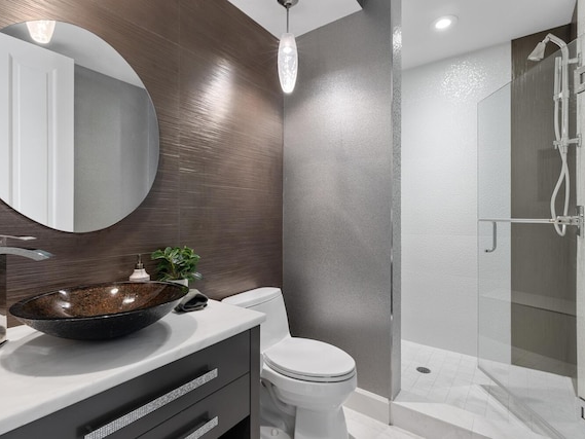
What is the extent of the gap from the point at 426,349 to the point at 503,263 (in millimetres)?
1000

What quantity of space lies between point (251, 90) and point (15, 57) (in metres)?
1.15

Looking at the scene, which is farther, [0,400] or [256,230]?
[256,230]

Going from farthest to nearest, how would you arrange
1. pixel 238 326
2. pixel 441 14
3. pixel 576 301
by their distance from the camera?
pixel 441 14, pixel 576 301, pixel 238 326

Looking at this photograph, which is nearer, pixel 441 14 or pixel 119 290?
pixel 119 290

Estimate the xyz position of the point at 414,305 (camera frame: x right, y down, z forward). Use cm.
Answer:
(106, 75, 270)

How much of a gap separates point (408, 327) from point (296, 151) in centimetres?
183

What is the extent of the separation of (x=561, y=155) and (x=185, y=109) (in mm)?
1970

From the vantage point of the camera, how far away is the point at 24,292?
1.00 m

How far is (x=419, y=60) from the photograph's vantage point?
2.59 metres

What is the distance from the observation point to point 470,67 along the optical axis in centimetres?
246

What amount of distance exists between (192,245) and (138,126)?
0.59 m

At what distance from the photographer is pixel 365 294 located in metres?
1.87

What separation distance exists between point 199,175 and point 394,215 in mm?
1098

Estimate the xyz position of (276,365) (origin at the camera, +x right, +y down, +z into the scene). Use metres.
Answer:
(-0.08, 0.70, 1.48)

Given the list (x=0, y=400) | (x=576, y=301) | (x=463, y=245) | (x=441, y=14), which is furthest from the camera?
(x=463, y=245)

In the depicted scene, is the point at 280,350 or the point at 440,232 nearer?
the point at 280,350

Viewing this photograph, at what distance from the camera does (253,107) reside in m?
1.91

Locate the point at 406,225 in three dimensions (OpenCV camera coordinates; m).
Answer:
(1.00, 0.05, 2.74)

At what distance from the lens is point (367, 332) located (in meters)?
1.85

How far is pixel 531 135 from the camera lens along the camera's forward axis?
189 centimetres

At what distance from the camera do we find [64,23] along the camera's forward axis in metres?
1.09

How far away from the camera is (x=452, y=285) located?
254 centimetres
